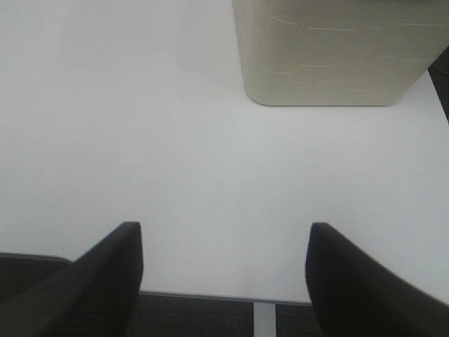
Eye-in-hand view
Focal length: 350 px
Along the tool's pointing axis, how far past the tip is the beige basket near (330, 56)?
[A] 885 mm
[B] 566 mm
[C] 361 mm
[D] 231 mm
[D] 231 mm
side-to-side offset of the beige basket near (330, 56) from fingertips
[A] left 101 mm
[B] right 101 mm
[B] right 101 mm
